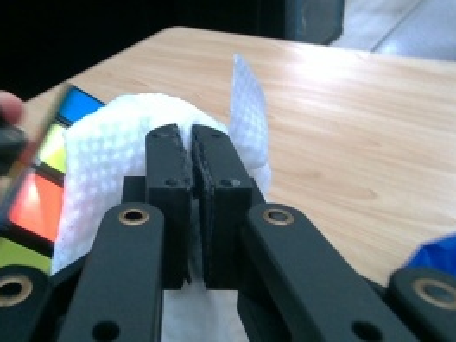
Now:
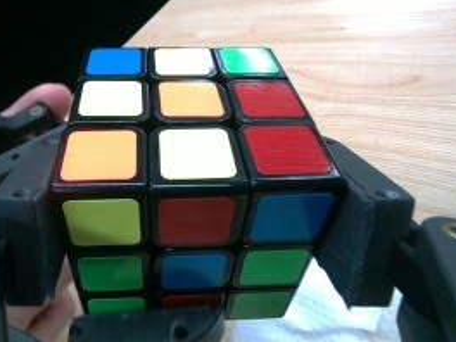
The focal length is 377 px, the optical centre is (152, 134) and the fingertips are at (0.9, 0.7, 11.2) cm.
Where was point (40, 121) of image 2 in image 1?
out of view
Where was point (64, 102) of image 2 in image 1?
[15, 111]
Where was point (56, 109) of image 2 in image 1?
[5, 114]
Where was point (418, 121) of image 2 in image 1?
[311, 209]
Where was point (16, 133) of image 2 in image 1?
out of view
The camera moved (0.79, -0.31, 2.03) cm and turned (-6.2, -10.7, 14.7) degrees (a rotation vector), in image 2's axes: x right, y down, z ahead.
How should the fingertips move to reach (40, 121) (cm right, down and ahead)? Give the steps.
Same point in image 1: out of view, so can't triangulate
Depth by eye: about 15.2 cm
Right of the camera = (x - centre x) * depth / focal length = (40 - 152) * 15.2 / 377 = -4.5 cm
Down from the camera = (y - centre y) * depth / focal length = (121 - 134) * 15.2 / 377 = -0.5 cm
From the fingertips = (right, down, depth) - fingertips = (-4.5, -0.5, 15.2) - (0.9, 0.7, 11.2) = (-5.4, -1.2, 4.0) cm
Is that point where the fingertips would close? no
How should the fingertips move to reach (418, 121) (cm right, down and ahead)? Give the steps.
Same point in image 1: (311, 209)
Lens distortion: small
Without the rotation = (311, 209) rotated by (6.2, 10.7, -14.7) degrees = (410, 117)
Disparity in x = 410 - 418 = -8 px, too small to triangulate
Depth by eye: about 23.0 cm
Right of the camera: about 16.4 cm
Down from the camera: about -0.8 cm
From the fingertips = (right, down, depth) - fingertips = (16.4, -0.8, 23.0) - (0.9, 0.7, 11.2) = (15.5, -1.5, 11.8) cm
Is that point where the fingertips would close? no
